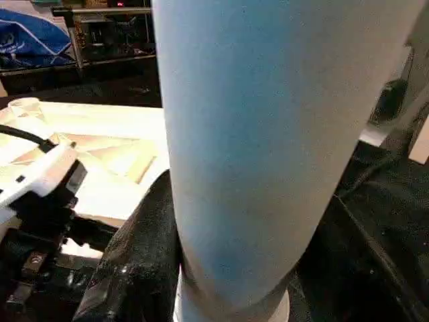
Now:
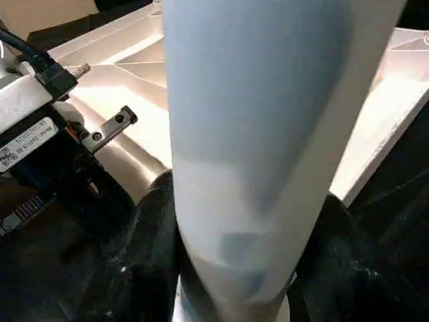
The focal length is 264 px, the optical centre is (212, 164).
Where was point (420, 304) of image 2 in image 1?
on the gripper
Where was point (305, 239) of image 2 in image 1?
on the gripper
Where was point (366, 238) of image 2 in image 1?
on the gripper
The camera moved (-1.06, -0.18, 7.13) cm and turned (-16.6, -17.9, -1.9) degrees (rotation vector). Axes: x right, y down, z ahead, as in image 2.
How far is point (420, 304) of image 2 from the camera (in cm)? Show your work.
Match in image 1: it moves with the camera, so can't triangulate
Depth ≈ 5.3 cm
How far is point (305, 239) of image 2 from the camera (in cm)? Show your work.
Match in image 1: it moves with the camera, so can't triangulate
Depth ≈ 7.0 cm
